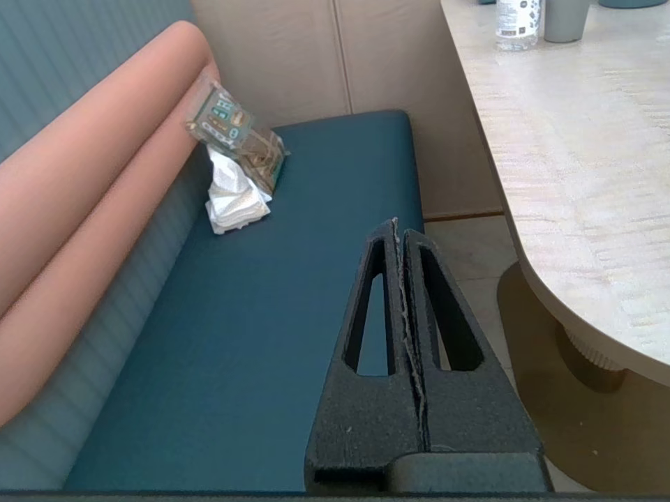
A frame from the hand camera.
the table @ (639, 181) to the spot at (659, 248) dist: 10.2 cm
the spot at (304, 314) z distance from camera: 77.5 cm
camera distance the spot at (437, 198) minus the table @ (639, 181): 119.1 cm
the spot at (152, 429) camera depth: 65.8 cm
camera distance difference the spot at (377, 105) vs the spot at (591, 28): 64.1 cm
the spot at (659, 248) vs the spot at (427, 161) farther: the spot at (427, 161)
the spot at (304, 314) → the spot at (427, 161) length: 93.4 cm
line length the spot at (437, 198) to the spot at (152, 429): 123.2 cm
